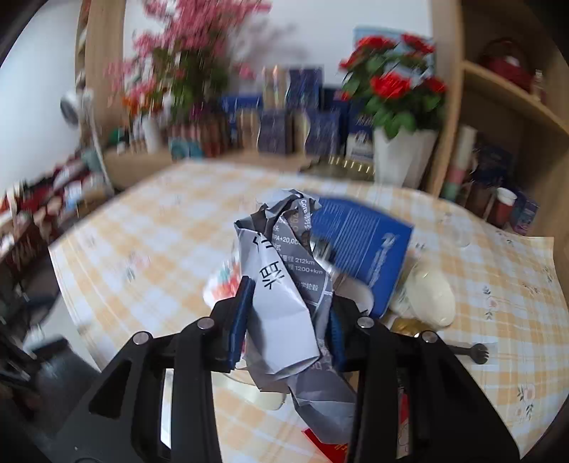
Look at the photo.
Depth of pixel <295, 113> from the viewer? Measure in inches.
27.0 inches

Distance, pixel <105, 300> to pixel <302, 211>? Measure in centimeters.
31.2 centimeters

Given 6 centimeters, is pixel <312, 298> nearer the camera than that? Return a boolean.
false

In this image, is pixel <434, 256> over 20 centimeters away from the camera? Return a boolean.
true

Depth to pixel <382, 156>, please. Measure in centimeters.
47.7 centimeters

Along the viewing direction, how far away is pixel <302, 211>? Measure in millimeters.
131 millimeters

